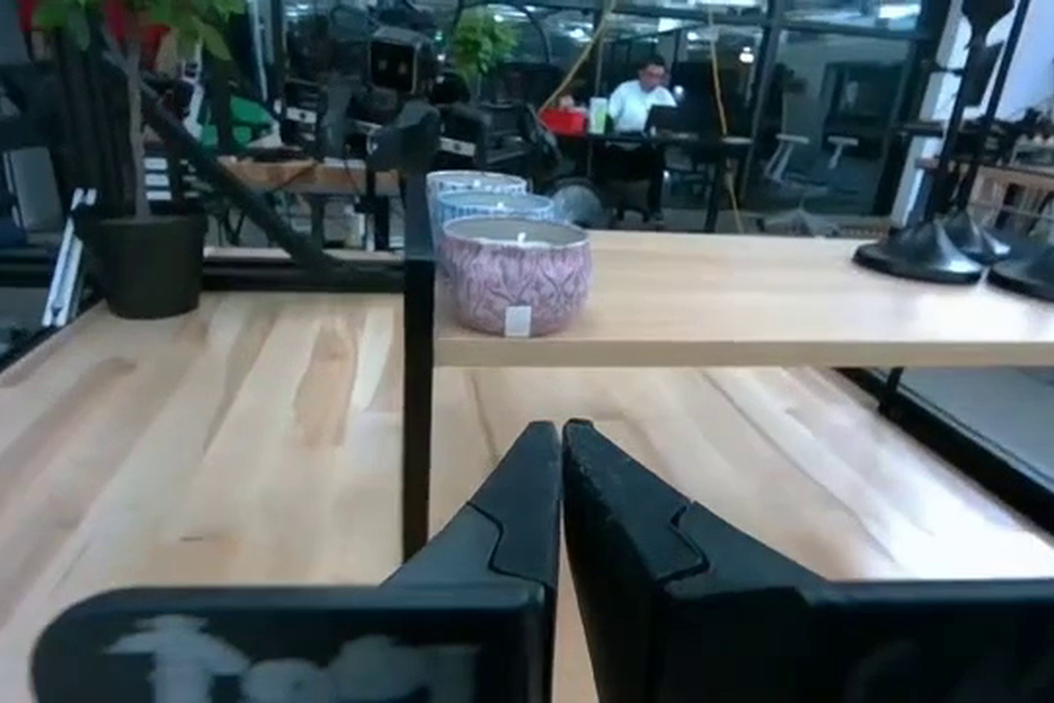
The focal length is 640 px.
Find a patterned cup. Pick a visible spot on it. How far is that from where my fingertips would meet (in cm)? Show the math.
Where the fingertips would meet: pixel (572, 457), depth: about 10.9 cm
Patterned cup: pixel (518, 260), depth: about 22.7 cm
Ahead = object depth - fingertip depth = 22.7 - 10.9 = 11.8 cm
Right of the fingertips: about -0.8 cm
Down from the fingertips: about -5.0 cm
Distance = sqrt(ahead^2 + right^2 + down^2) = sqrt(11.8^2 + (-0.8)^2 + (-5.0)^2) = 12.8 cm
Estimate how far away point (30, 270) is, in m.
0.67
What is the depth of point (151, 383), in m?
0.50
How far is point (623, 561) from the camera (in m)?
0.07
